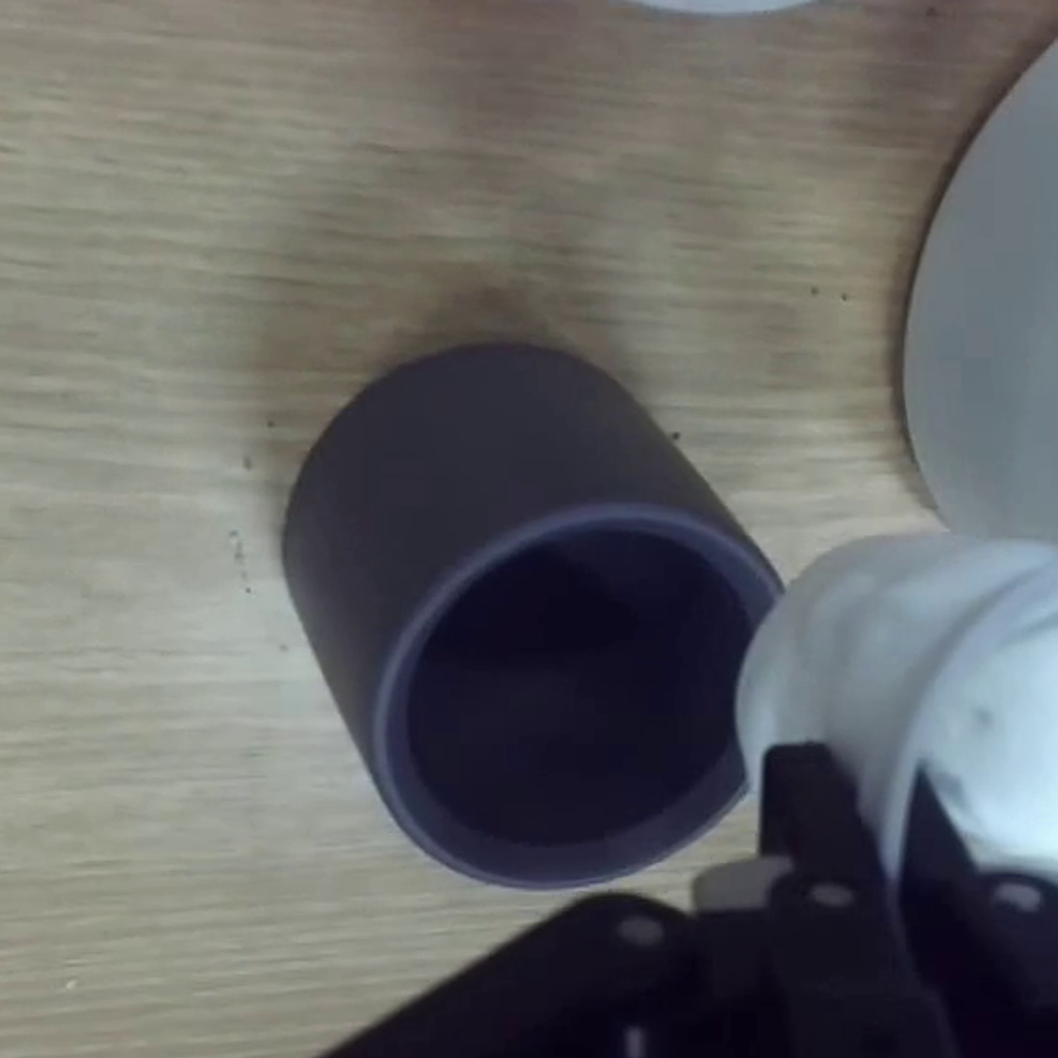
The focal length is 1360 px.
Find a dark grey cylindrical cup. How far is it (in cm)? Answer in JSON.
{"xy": [447, 582], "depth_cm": 22.8}
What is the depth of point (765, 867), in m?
0.142
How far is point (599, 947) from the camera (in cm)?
11.7
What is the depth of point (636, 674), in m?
0.293
